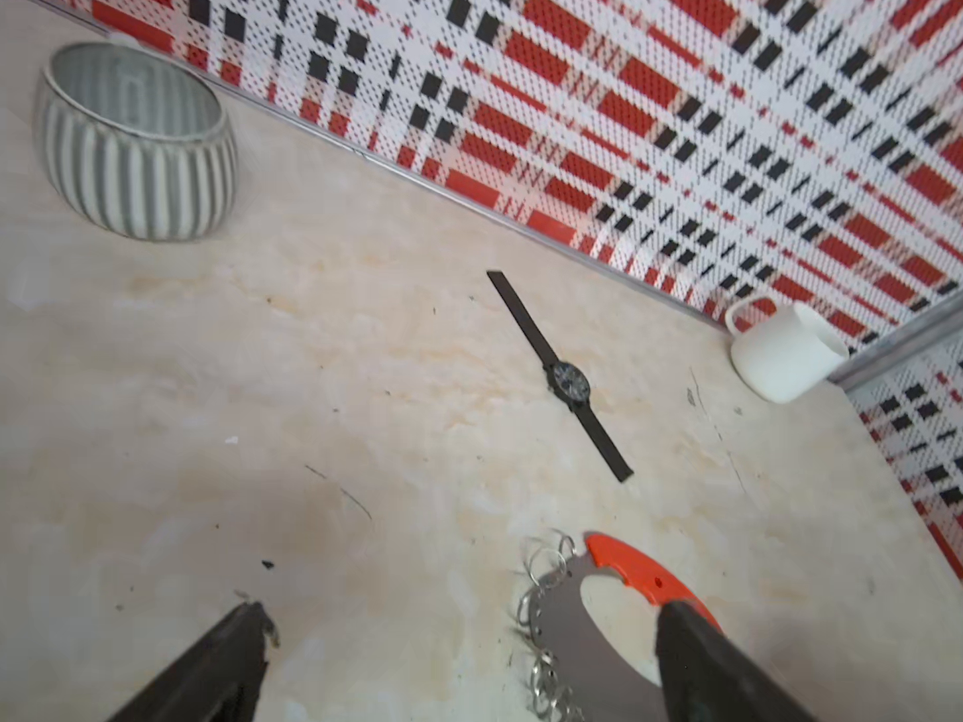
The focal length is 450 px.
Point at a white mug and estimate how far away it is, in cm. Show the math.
Location: (785, 355)
Edges: (738, 372), (817, 312)
Apparent span = sqrt((817 - 738)^2 + (372 - 312)^2) = 99 px
Real span ≈ 11.5 cm
Depth = focal length * real span / apparent span = 450 * 11.5 / 99 = 52.3 cm
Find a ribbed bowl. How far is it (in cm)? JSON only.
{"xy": [136, 142], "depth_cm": 23.4}
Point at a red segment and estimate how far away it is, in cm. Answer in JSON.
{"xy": [719, 12], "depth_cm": 41.2}
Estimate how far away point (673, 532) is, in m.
0.36
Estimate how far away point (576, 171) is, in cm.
53.5
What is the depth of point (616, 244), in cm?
60.7
